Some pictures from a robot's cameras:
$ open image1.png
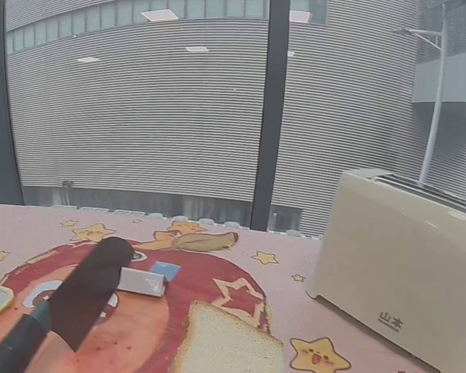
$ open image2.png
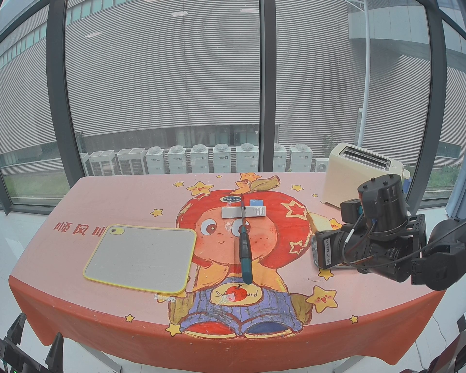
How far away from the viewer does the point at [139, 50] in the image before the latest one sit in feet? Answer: Around 3.9 ft.
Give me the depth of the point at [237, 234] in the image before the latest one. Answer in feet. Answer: Around 1.7 ft.
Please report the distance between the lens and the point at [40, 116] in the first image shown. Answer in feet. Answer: Around 4.3 ft.
